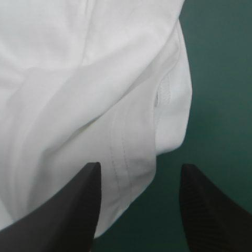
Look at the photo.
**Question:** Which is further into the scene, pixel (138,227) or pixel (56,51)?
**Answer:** Of pixel (138,227) and pixel (56,51), the more remote from the camera is pixel (138,227).

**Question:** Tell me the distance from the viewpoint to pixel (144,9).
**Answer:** Seen from the camera, pixel (144,9) lies at a depth of 15.9 centimetres.

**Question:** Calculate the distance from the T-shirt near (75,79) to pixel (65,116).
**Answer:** The straight-line distance between the T-shirt near (75,79) and pixel (65,116) is 2.5 centimetres.

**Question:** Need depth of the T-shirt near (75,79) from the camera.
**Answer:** The z-distance from the camera to the T-shirt near (75,79) is 16.9 centimetres.

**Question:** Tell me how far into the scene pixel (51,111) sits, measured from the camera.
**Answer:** In this image, the depth of pixel (51,111) is roughly 17.1 centimetres.

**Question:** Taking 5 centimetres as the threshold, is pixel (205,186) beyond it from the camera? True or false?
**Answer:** true

